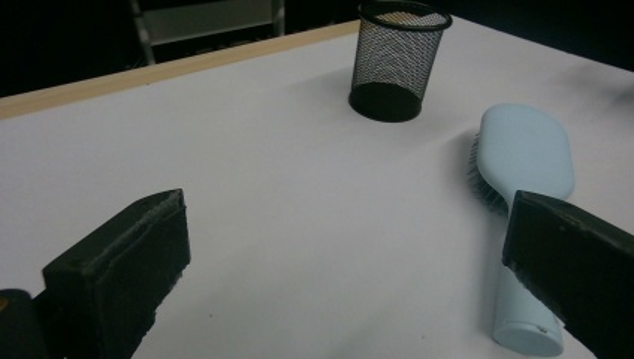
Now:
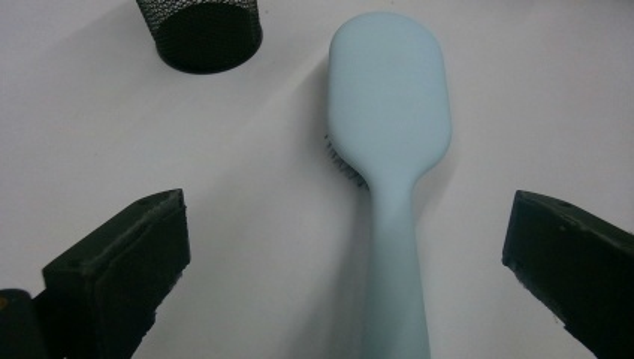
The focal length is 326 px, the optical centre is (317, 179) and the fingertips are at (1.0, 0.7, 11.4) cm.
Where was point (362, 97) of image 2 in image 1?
[507, 147]
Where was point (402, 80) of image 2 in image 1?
[537, 143]
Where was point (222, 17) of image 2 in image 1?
[399, 93]
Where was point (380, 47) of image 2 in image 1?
[521, 122]
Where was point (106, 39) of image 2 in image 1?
[317, 89]
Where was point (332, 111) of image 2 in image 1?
[483, 151]
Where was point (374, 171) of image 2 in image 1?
[514, 192]
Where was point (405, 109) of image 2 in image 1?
[540, 161]
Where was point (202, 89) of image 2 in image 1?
[378, 129]
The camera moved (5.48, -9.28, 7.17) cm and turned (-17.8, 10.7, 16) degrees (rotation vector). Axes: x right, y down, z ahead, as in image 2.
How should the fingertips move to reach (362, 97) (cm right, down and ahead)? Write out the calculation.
Match in image 1: (507, 147)
Lens distortion: small
Corrected for the turn = (507, 147) rotated by (17.8, -10.7, -16) degrees = (418, 1)
Shift in y = 1 - 97 = -96 px
Pixels from centre = 1 - 179 = -178 px
Depth = (focal length · move down - pixels from centre · move ahead) / shift = (326 · (-9.28) - (-178) · 7.17) / (-96) = (-3025.28 - (-1276.26)) / (-96) = -1749.02 / (-96) = 18.2 cm
Right of the camera = (x - centre x) · depth / focal length = (362 - 317) · 18.2 / 326 = 2.5 cm
Down from the camera = (y - centre y) · depth / focal length = (97 - 179) · 18.2 / 326 = -4.6 cm
From the fingertips = (right, down, depth) - fingertips = (2.5, -4.6, 18.2) - (1.0, 0.7, 11.4) = (1.5, -5.3, 6.8) cm
Between the fingers? no
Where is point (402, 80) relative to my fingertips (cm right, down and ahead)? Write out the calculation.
Match in image 1: (537, 143)
Lens distortion: small
Corrected for the turn = (537, 143) rotated by (17.8, -10.7, -16) degrees = (444, -10)
Shift in y = -10 - 80 = -90 px
Pixels from centre = -10 - 179 = -189 px
Depth = (focal length · move down - pixels from centre · move ahead) / shift = (326 · (-9.28) - (-189) · 7.17) / (-90) = (-3025.28 - (-1355.13)) / (-90) = -1670.15 / (-90) = 18.6 cm
Right of the camera = (x - centre x) · depth / focal length = (402 - 317) · 18.6 / 326 = 4.8 cm
Down from the camera = (y - centre y) · depth / focal length = (80 - 179) · 18.6 / 326 = -5.6 cm
From the fingertips = (right, down, depth) - fingertips = (4.8, -5.6, 18.6) - (1.0, 0.7, 11.4) = (3.8, -6.3, 7.2) cm
Between the fingers? no
